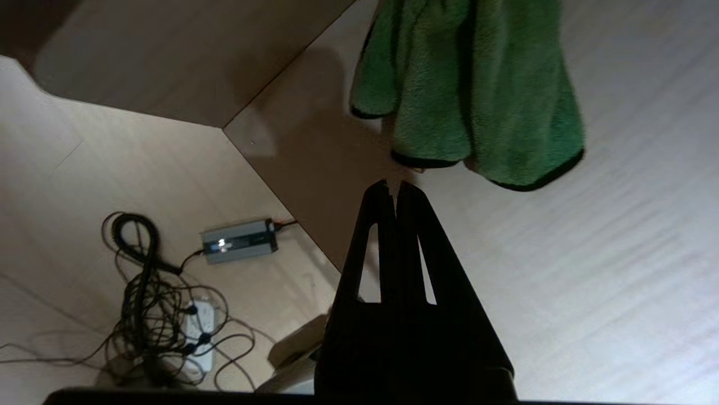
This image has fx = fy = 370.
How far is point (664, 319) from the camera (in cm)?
25.6
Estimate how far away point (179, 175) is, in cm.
106.8
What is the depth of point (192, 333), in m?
1.12
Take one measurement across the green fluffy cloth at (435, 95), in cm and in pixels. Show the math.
Real size ~ 13.5 cm
Edge pixels: (353, 95), (573, 95)
Apparent size = 573 - 353 = 220 px
